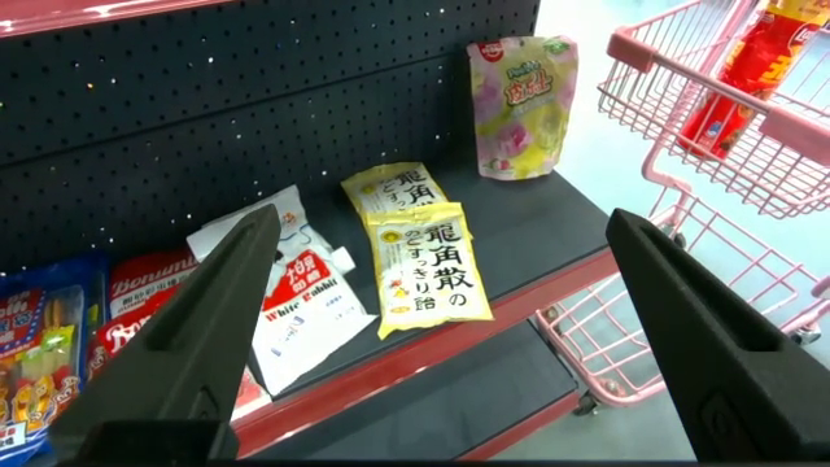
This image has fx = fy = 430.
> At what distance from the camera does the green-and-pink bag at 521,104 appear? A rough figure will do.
24 inches.
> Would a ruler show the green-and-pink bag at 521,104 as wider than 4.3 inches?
Yes.
